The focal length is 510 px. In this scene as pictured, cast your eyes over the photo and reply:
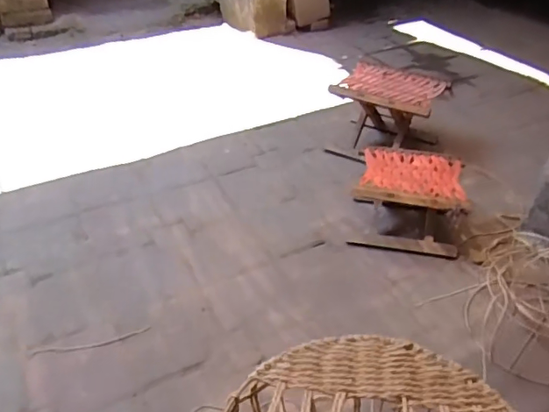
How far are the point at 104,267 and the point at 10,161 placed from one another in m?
0.663

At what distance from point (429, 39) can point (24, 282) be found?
2.338 metres

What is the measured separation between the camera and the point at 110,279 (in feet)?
4.140

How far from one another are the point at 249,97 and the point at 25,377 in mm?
1409

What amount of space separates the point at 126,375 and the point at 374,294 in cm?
60.6

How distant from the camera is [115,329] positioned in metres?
1.147

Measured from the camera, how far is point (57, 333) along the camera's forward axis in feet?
3.693

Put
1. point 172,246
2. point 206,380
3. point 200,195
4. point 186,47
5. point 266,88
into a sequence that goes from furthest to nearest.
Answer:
point 186,47
point 266,88
point 200,195
point 172,246
point 206,380

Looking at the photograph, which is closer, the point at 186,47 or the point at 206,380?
the point at 206,380

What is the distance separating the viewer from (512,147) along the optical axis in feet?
6.161

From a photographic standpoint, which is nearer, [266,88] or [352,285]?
[352,285]

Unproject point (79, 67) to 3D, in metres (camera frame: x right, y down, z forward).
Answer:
(-0.895, -0.633, 2.336)

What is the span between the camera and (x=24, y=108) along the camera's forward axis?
202.1cm

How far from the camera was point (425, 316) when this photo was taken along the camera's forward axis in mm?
1211

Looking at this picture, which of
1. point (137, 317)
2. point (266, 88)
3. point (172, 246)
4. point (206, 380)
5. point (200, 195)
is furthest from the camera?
point (266, 88)

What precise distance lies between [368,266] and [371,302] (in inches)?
4.38

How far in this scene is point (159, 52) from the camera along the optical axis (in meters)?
2.458

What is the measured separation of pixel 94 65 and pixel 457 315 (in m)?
1.933

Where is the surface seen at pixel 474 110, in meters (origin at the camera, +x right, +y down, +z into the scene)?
(0.810, -0.387, 2.070)

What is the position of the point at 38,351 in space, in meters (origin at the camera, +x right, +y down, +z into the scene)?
(-0.501, 0.308, 1.080)

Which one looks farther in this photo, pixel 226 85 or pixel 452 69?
pixel 452 69

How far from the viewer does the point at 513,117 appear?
6.663 ft

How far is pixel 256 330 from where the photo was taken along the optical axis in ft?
3.787
